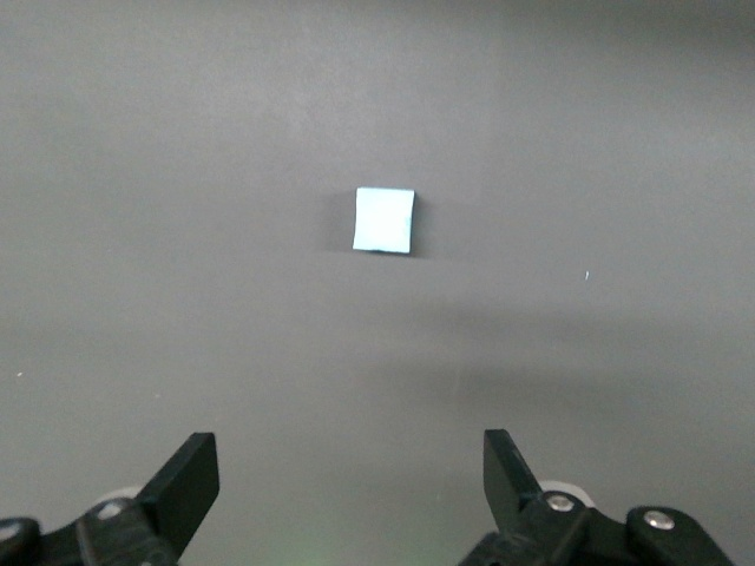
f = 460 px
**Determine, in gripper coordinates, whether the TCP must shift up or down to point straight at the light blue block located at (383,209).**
Move the gripper up.

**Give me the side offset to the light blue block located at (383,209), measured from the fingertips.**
It comes to 1.3 cm right.

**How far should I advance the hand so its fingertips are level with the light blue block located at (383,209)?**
35.6 cm or so.

